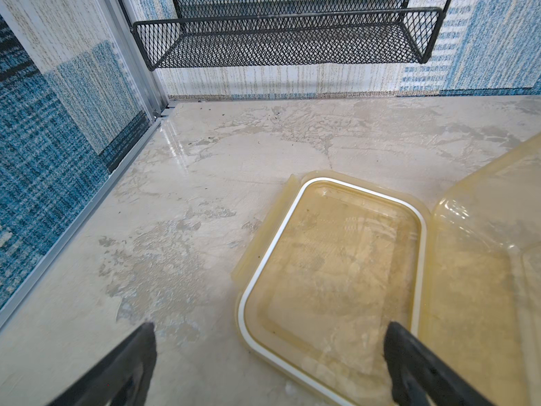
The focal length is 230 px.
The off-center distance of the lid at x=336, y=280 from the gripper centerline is 0.051m right.
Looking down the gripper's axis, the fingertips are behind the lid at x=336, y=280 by 0.074m.
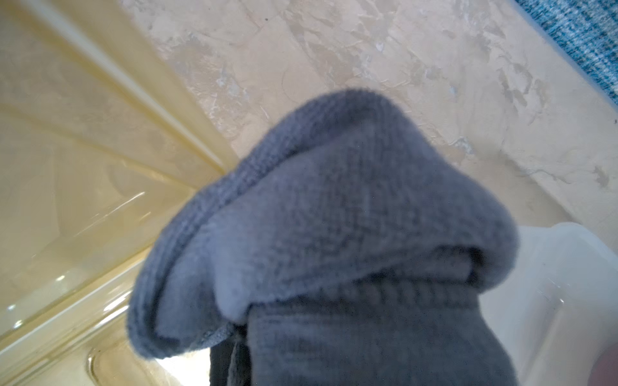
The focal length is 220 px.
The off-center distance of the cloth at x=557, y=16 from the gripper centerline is 0.263m right.
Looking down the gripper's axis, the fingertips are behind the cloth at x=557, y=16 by 0.220m.
